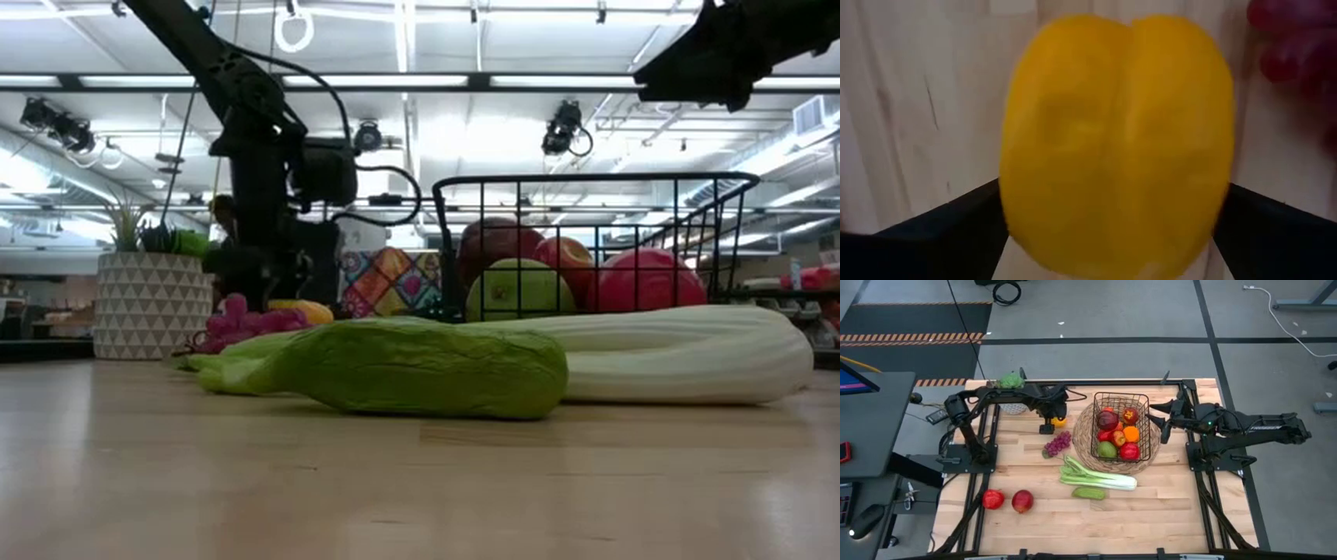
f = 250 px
How big a vertical shift, in the gripper's frame, aims the gripper at the yellow pepper seen at (1115, 147)? Roughly is fine.
up 3 cm

